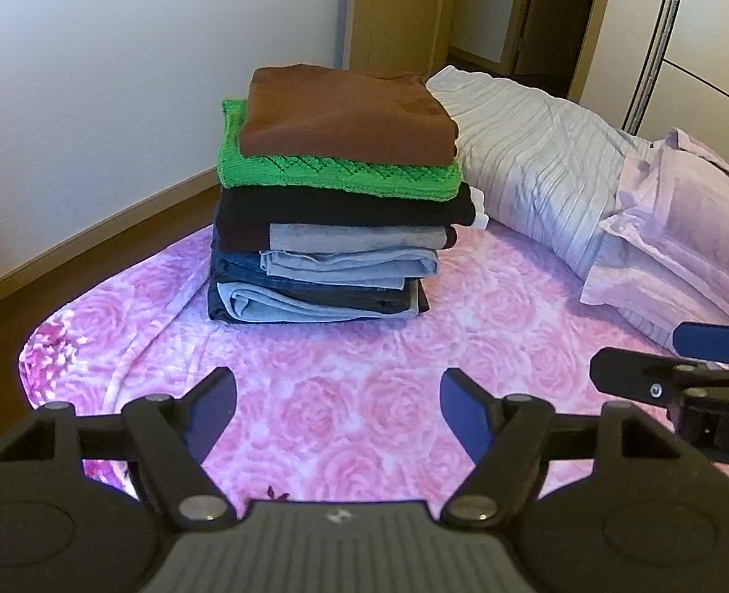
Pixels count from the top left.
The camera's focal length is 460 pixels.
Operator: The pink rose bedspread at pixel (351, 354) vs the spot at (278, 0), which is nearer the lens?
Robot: The pink rose bedspread at pixel (351, 354) is the nearer one.
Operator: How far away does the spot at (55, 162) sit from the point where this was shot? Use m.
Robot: Approximately 1.17 meters.
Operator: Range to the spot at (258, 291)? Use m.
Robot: 0.59 meters from the camera.
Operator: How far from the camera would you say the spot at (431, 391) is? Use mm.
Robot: The depth is 651 millimeters.
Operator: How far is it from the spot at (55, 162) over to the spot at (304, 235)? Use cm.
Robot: Around 117 centimeters, point to point.
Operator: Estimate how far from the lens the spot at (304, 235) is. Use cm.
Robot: Roughly 51 centimeters from the viewpoint.
